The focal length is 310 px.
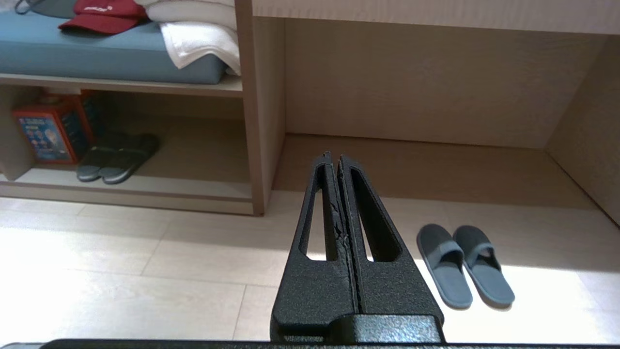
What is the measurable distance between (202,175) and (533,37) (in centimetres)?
128.3

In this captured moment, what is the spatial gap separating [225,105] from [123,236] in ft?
2.14

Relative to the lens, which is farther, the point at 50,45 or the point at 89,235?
the point at 89,235

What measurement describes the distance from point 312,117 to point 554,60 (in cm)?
95.0

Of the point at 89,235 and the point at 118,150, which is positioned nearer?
the point at 89,235

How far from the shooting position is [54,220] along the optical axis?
97.6cm

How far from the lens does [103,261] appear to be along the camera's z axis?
86.7cm

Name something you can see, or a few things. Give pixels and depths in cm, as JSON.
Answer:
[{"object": "slippers", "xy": [444, 267], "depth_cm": 87.5}]

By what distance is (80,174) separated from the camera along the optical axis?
3.292 ft

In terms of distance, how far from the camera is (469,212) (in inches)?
42.13

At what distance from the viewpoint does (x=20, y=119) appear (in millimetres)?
982

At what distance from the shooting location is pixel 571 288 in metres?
0.85

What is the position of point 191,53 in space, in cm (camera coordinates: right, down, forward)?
(-28.6, -28.6, 73.7)

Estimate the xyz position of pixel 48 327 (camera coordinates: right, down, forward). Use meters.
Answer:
(-0.616, 0.359, 0.720)

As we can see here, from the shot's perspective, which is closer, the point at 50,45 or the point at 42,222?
the point at 50,45

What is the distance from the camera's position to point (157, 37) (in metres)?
0.78

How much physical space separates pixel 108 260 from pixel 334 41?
1.05m

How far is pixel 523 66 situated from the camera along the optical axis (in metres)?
1.19
